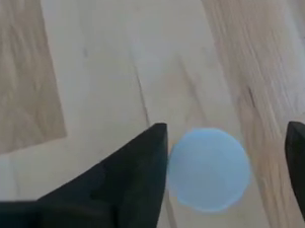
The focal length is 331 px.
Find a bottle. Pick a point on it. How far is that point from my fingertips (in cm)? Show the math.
Where the fingertips would meet: at (230, 136), depth: about 10.9 cm
Bottle: at (209, 169), depth: about 10.6 cm
Ahead = object depth - fingertip depth = 10.6 - 10.9 = -0.3 cm
Right of the fingertips: about -0.7 cm
Down from the fingertips: about 1.0 cm
Distance = sqrt(ahead^2 + right^2 + down^2) = sqrt((-0.3)^2 + (-0.7)^2 + 1.0^2) = 1.3 cm
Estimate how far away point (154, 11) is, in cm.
17.9
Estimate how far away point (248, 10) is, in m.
0.176
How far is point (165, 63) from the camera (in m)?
0.174
